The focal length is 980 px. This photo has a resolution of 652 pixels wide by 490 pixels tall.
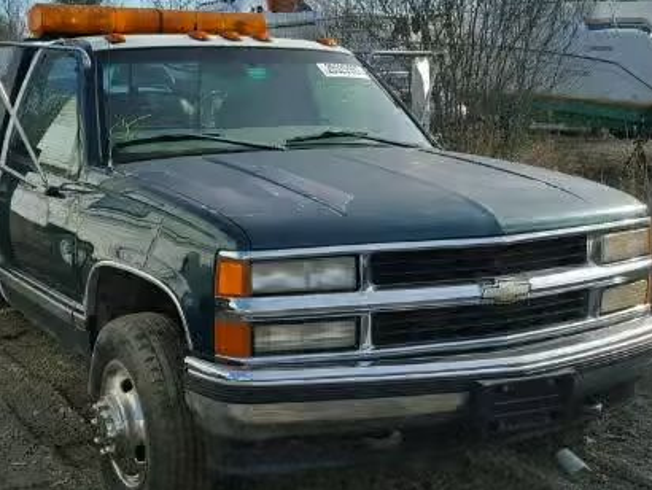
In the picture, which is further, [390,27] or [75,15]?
[390,27]

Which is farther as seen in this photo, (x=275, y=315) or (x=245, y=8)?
(x=245, y=8)

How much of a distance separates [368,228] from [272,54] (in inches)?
76.3

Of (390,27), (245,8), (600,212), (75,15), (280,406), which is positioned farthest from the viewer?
(245,8)

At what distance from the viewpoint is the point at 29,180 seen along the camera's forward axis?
462 centimetres

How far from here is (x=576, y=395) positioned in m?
3.52

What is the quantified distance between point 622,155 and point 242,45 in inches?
333

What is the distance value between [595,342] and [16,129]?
2.91 metres

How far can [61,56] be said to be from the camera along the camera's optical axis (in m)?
4.74

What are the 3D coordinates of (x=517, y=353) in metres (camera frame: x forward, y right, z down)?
(3.42, 0.65, 0.37)

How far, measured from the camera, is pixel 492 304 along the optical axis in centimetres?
339

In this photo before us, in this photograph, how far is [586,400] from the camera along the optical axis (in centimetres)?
364

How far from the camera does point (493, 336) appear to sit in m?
3.43

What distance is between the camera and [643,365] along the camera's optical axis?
383 centimetres

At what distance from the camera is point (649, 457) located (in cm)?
443

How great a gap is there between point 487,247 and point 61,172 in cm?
207

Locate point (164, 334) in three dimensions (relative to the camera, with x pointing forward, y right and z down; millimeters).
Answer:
(3544, -585, 326)

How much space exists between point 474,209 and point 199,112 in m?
1.62

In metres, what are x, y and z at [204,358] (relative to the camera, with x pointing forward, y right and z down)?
(3.24, -0.40, 0.37)

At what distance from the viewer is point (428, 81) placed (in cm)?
577

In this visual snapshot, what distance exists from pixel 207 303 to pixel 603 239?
5.05ft

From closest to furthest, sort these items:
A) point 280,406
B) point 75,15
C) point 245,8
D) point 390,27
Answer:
point 280,406 < point 75,15 < point 390,27 < point 245,8

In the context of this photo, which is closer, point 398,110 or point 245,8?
point 398,110
